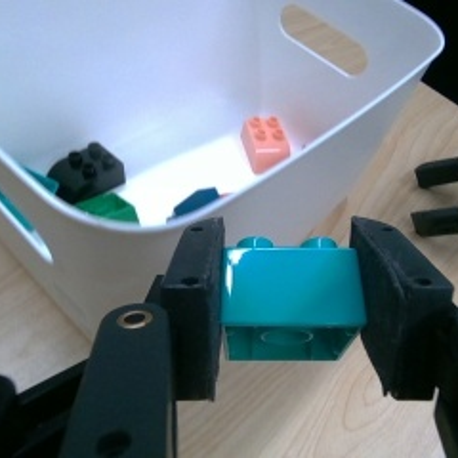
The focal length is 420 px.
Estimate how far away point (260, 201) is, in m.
0.16
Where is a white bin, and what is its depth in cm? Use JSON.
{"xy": [128, 75], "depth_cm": 30.7}
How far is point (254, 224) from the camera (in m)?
0.18
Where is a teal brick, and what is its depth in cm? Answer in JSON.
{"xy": [292, 300], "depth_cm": 9.1}
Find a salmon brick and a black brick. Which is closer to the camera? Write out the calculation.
Salmon brick: at (268, 142), depth ≈ 34.9 cm
Black brick: at (88, 170), depth ≈ 28.4 cm
Comparison: 28.4 < 34.9
Closer to the camera: black brick
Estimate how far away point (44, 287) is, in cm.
23.4
